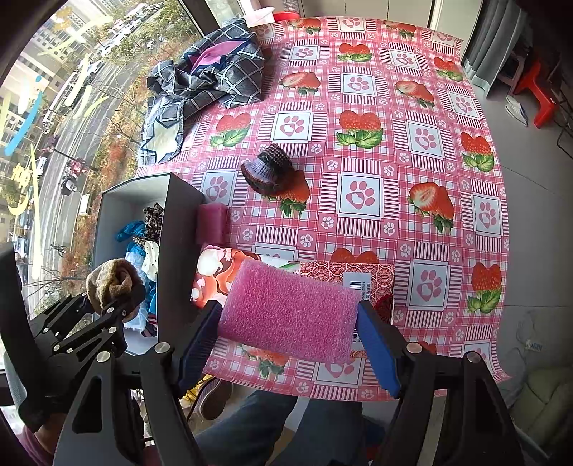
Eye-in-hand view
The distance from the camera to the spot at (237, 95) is 37.9 centimetres.
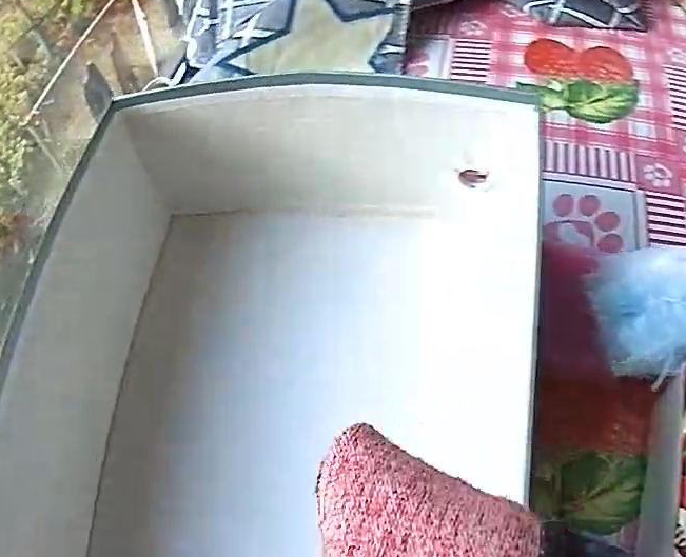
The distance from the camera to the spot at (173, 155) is 33.1 centimetres.
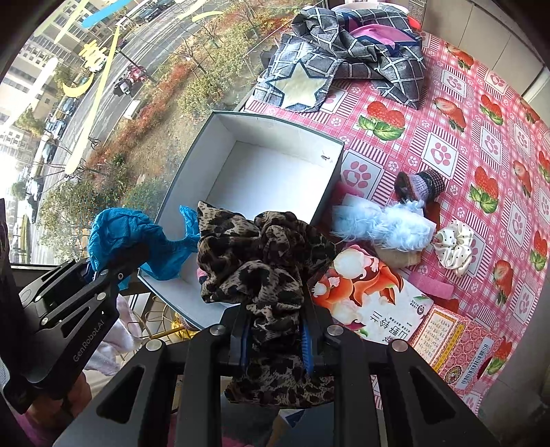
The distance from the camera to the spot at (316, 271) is 12.1 centimetres.
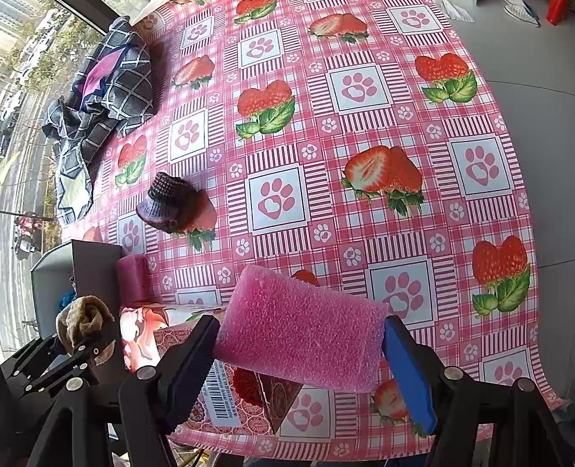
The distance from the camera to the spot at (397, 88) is 27.9 centimetres.
